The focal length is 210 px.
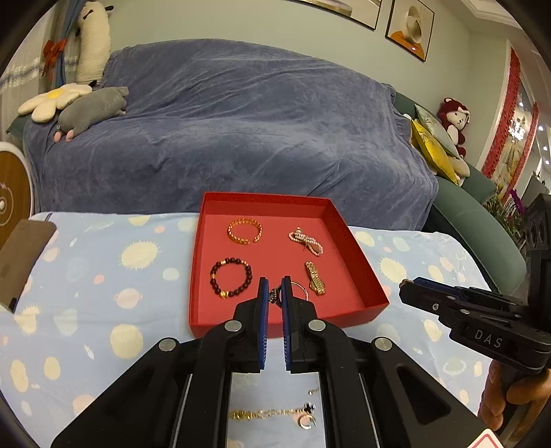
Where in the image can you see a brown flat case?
(21,262)

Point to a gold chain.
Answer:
[265, 414]

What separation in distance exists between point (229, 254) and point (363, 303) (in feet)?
0.72

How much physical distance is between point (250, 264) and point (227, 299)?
7.2 cm

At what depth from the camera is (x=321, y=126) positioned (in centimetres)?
102.1

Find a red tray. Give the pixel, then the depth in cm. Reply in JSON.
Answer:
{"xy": [358, 262], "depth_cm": 31.2}

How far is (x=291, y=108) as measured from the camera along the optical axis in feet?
3.27

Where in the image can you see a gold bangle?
(245, 232)

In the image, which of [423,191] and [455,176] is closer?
[423,191]

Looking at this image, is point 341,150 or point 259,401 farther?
point 341,150

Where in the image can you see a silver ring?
(299, 290)

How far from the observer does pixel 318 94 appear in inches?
40.95

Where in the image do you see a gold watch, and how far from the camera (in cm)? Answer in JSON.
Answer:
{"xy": [314, 277], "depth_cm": 30.9}

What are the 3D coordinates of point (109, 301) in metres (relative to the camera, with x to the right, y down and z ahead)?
(-0.220, 0.091, 0.206)

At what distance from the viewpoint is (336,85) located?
1.09 m

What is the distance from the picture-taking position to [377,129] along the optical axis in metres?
1.11

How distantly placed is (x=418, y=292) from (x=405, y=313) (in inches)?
7.88

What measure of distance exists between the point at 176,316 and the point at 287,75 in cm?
125.1

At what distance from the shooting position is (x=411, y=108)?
1.28 m

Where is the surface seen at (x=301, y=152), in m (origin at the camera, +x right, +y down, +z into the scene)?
(0.095, -0.306, 0.782)

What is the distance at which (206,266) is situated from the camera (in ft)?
0.96

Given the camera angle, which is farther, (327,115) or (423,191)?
(327,115)

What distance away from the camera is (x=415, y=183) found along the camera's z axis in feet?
3.08
